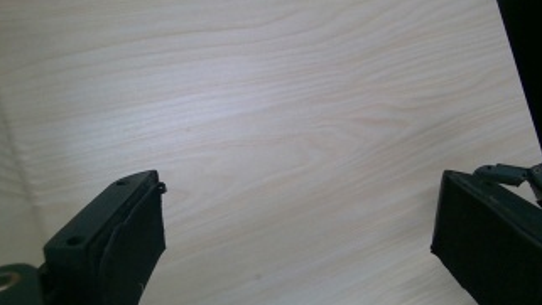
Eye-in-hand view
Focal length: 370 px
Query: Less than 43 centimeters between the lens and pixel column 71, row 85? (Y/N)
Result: Y
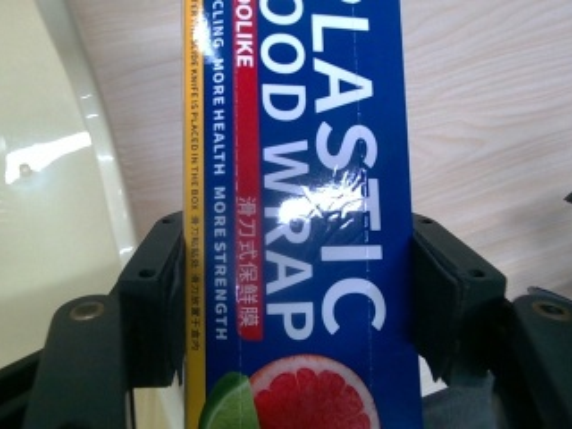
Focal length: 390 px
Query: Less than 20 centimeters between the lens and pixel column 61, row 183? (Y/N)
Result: N
